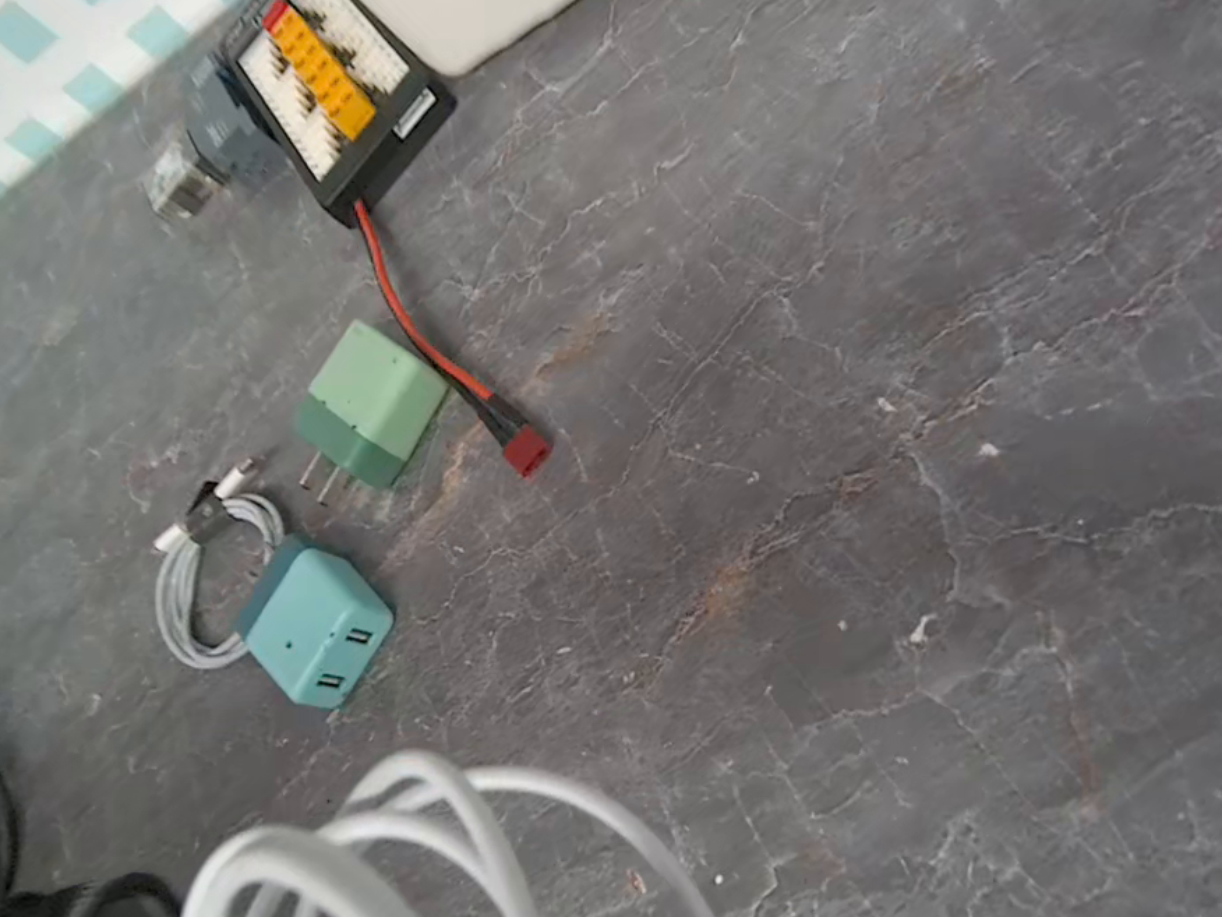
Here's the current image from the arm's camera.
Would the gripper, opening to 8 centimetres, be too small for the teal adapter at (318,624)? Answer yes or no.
no
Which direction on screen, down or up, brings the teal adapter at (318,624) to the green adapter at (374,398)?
up
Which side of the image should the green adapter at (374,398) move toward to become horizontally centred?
right
